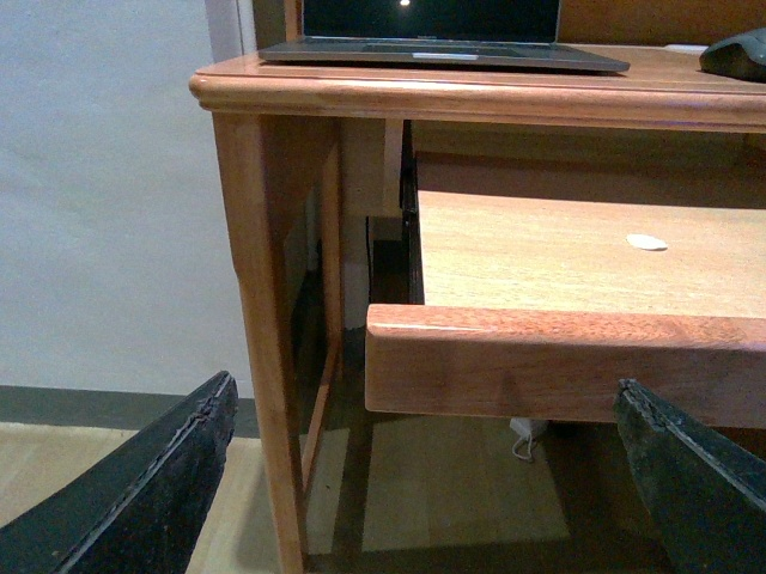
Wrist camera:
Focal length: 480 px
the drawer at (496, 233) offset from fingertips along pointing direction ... 0.207 m
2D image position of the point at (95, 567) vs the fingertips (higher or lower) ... lower
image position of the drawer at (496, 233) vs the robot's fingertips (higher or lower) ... higher
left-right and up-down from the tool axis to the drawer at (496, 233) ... right by 0.064 m / down by 0.051 m
